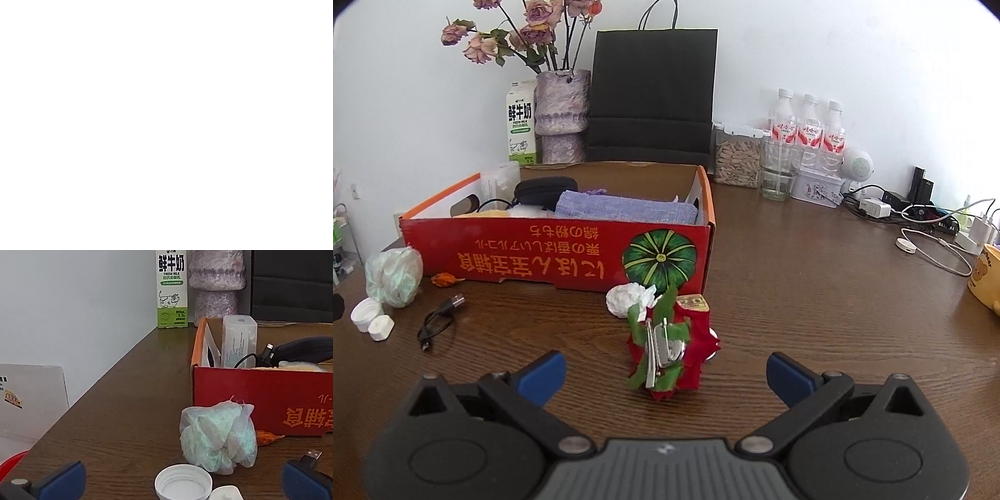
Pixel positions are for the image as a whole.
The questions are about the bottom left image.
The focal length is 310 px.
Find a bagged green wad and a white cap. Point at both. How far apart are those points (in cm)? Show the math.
Bagged green wad: at (218, 437), depth: about 21.8 cm
White cap: at (184, 489), depth: about 21.5 cm
Offset in the image plane: about 4.5 cm
Depth offset = 21.8 - 21.5 = 0.3 cm
Straight-line distance = sqrt(offset in the image plane^2 + depth offset^2) = sqrt(4.5^2 + 0.3^2) = 4.5 cm
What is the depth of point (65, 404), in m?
1.014
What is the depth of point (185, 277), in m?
0.691
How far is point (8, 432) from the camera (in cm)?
113.4
